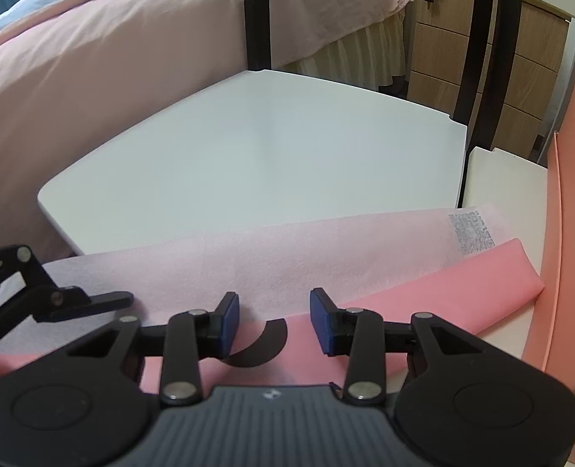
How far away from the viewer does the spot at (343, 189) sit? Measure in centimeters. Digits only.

25

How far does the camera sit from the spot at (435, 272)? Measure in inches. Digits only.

7

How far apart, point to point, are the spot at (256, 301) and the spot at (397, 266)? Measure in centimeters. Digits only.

8

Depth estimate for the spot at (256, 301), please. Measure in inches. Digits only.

6

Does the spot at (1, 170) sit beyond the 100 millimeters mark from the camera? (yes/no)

Yes

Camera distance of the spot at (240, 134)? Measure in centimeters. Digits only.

31

